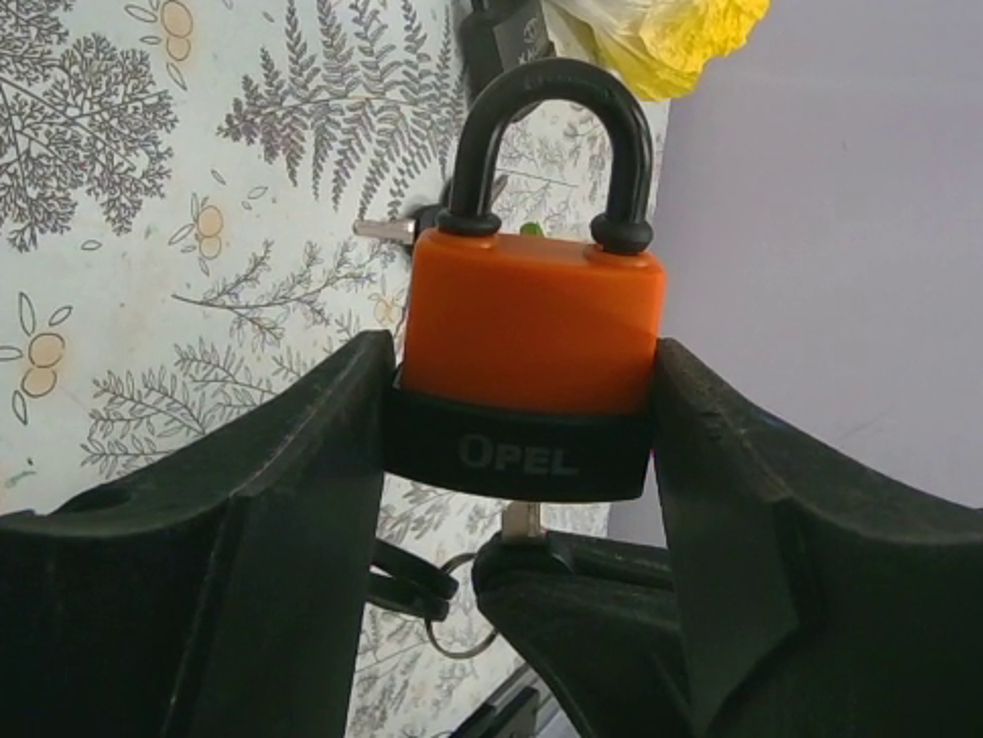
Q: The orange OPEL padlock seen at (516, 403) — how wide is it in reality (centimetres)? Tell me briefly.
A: Close to 4.0 centimetres.
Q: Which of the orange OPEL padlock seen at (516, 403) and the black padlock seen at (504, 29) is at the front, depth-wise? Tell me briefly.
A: It looks like the orange OPEL padlock is nearer.
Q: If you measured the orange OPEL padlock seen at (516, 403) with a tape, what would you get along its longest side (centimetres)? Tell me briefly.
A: I'd guess 6.9 centimetres.
